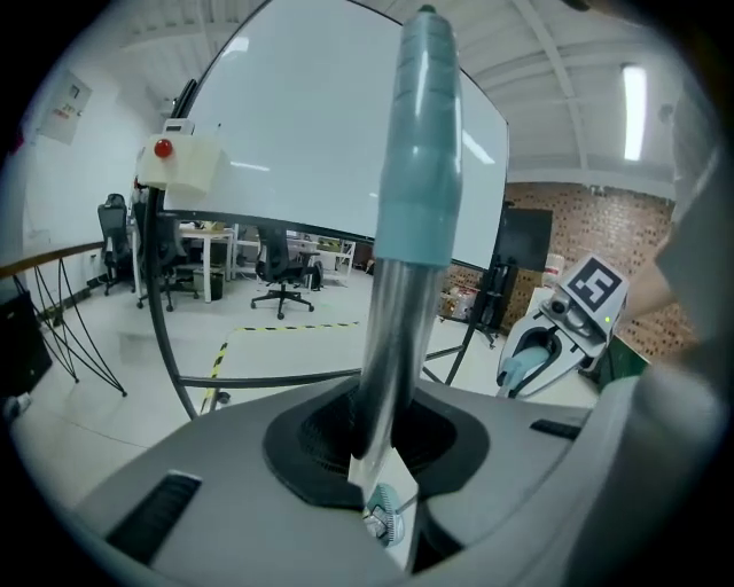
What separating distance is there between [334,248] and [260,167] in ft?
10.037

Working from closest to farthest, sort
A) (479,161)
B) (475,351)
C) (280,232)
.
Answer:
(479,161), (280,232), (475,351)

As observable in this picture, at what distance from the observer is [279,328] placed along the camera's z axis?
1409 mm

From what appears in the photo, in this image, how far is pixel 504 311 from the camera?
7.407 ft

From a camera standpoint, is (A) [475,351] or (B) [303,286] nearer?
(A) [475,351]

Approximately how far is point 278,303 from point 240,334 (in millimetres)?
754

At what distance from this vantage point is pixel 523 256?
61.76 inches

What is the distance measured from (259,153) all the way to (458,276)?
3417mm

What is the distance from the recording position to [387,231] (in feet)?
0.197

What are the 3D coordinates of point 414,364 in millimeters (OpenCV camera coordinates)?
(17, 28, 61)

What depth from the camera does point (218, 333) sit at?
109.2cm

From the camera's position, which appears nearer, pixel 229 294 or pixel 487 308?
pixel 229 294

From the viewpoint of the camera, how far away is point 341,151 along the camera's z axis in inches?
13.24

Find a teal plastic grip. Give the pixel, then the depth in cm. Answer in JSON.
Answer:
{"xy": [404, 217], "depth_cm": 5.7}

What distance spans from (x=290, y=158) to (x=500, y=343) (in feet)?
8.937

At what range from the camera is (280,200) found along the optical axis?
0.320 m

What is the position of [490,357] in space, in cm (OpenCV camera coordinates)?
(129.1, 71.2, 156.0)

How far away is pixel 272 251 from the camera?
1465mm
